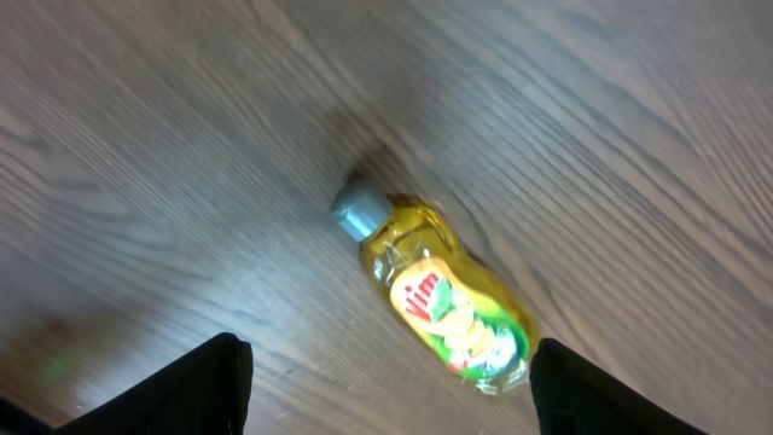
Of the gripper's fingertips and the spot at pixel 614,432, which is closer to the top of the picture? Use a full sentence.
The gripper's fingertips are nearer the top of the picture than the spot at pixel 614,432.
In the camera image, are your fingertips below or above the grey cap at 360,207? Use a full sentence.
The fingertips appear below the grey cap at 360,207 in the camera image.
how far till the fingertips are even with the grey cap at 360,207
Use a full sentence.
The remaining forward travel before the fingers are even with the grey cap at 360,207 is 12.6 cm.
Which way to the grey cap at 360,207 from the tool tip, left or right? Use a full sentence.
The grey cap at 360,207 is positioned to the gripper's left.
